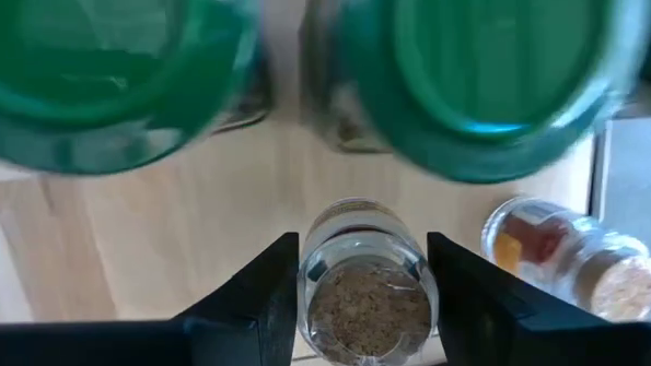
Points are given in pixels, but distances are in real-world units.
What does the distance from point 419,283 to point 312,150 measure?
132mm

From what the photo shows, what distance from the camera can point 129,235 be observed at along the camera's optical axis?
0.651 ft

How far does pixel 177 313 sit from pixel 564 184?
0.25 meters

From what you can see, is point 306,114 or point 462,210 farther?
point 462,210

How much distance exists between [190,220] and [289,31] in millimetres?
116

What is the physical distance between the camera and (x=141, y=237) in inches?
7.85

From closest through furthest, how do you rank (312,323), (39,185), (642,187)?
1. (312,323)
2. (39,185)
3. (642,187)

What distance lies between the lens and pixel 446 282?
8.5 centimetres

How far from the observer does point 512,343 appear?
0.198ft

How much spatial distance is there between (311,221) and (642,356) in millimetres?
177

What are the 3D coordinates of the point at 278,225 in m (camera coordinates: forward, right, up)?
(0.208, -0.027, -0.025)

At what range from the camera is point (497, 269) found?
8.0 cm

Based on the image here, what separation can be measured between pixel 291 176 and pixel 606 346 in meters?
0.17

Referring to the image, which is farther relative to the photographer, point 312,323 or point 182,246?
point 182,246

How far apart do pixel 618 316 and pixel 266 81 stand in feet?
0.65

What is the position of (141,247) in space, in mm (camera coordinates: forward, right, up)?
(200, -104, -36)

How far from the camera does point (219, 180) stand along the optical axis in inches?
7.81

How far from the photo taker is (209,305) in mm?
64

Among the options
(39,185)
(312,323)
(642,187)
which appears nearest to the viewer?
(312,323)

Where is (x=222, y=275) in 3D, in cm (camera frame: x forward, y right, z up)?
(21.1, -6.1, -5.5)

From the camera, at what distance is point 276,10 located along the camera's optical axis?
182 millimetres

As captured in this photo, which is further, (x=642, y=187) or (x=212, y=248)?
(x=642, y=187)

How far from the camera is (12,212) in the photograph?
0.19 metres
